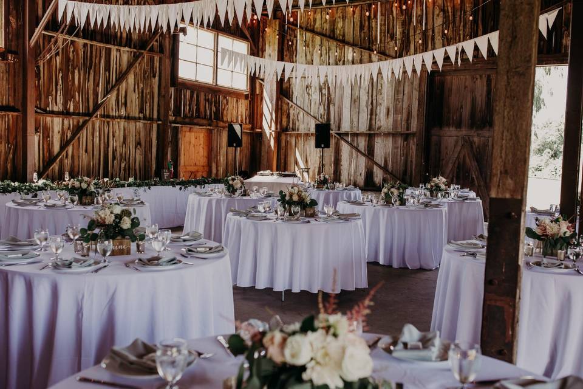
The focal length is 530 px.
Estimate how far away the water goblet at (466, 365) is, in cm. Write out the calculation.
Opposite edges: (464, 342), (464, 388)
Real span ≈ 13.6 cm
Span in pixels = 388 - 342 = 46 px
Distance from the camera = focal length * real span / span in pixels = 530 * 13.6 / 46 = 156.7 cm
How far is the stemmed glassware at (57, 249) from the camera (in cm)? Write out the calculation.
Opposite edges: (56, 235), (56, 259)
Real span ≈ 13.4 cm
Span in pixels = 259 - 235 = 24 px
Distance from the camera = focal length * real span / span in pixels = 530 * 13.4 / 24 = 295.9 cm
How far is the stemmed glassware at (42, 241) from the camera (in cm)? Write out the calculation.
Opposite edges: (43, 229), (41, 251)
Real span ≈ 13.3 cm
Span in pixels = sqrt((43 - 41)^2 + (251 - 229)^2) = 22 px
Distance from the camera = focal length * real span / span in pixels = 530 * 13.3 / 22 = 320.4 cm
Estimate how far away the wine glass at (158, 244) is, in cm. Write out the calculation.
Opposite edges: (158, 231), (158, 256)
Real span ≈ 15.1 cm
Span in pixels = 256 - 231 = 25 px
Distance from the camera = focal length * real span / span in pixels = 530 * 15.1 / 25 = 320.1 cm
